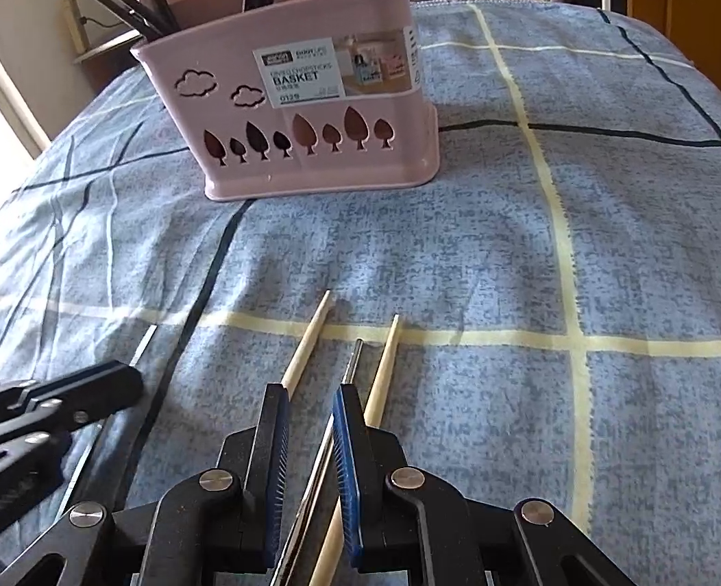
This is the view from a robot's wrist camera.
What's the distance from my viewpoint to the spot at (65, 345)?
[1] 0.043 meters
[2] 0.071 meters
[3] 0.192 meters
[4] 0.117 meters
3
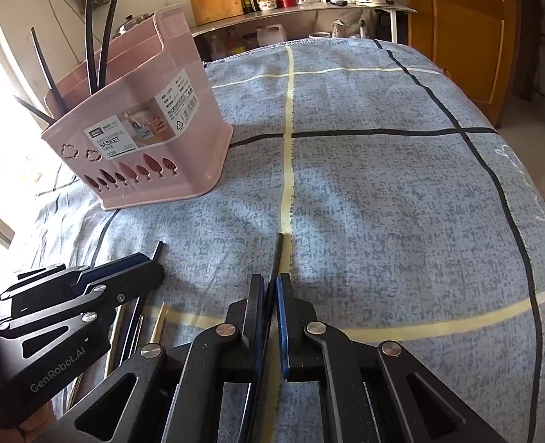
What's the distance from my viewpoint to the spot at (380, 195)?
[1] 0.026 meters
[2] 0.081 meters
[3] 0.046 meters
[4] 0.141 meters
4
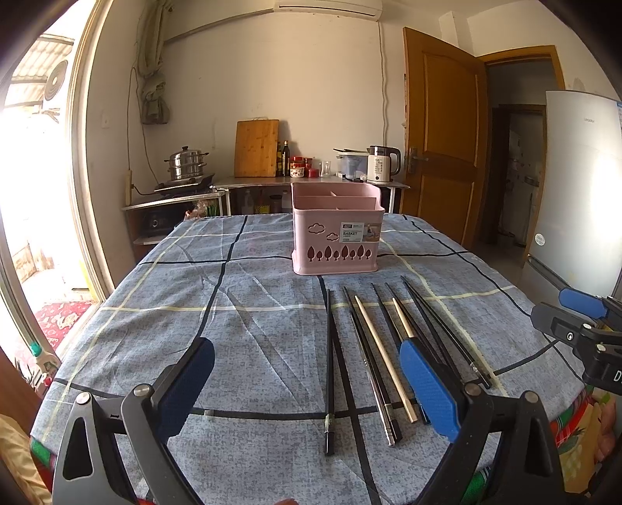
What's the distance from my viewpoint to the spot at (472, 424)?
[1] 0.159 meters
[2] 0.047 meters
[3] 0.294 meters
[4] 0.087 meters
2
